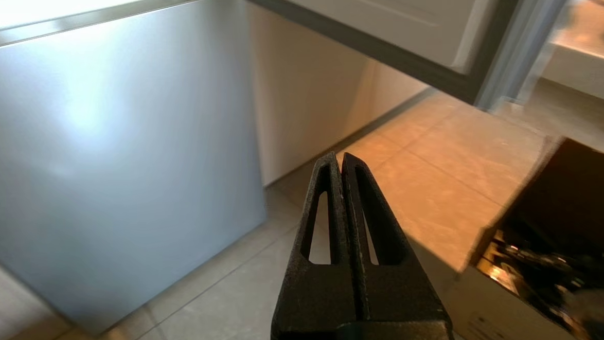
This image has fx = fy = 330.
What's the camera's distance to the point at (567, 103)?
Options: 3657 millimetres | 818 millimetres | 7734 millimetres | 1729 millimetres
1729 millimetres
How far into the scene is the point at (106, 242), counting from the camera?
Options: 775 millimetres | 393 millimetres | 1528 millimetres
775 millimetres
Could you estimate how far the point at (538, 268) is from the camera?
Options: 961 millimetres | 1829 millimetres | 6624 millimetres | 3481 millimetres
961 millimetres
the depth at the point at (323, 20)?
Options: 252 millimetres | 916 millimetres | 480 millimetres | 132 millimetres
480 millimetres
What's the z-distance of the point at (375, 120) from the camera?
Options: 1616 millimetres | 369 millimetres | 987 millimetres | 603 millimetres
1616 millimetres
